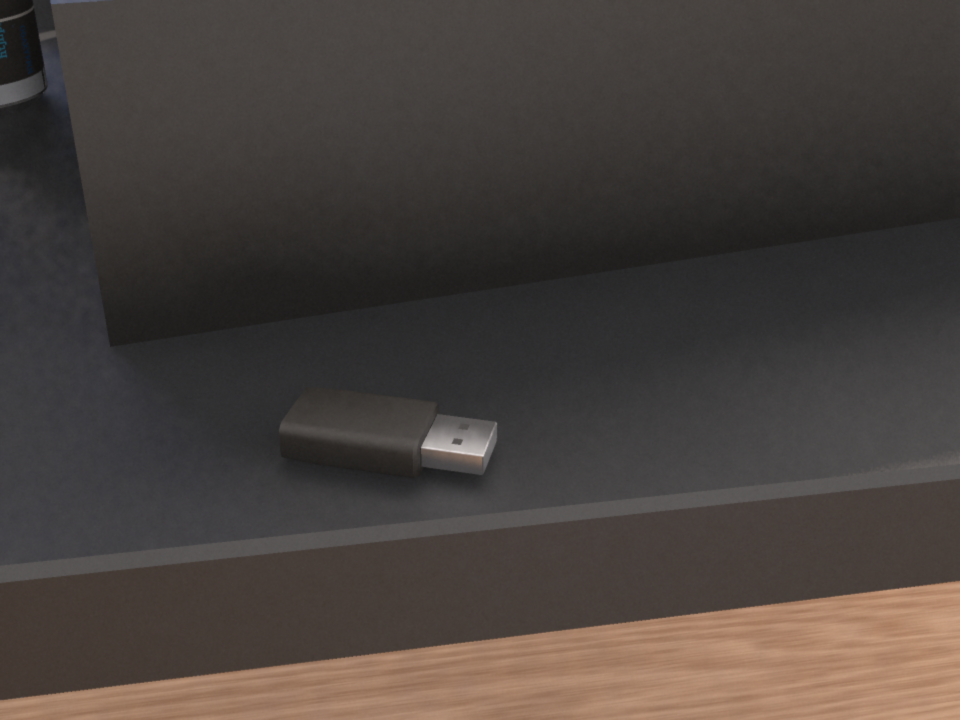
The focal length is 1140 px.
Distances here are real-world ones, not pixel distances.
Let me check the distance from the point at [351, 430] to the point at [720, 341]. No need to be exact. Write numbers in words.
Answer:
Nine centimetres.
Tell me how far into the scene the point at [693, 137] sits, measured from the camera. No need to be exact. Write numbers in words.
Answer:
Twenty-eight centimetres.
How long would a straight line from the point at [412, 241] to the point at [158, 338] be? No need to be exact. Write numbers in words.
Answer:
Six centimetres.
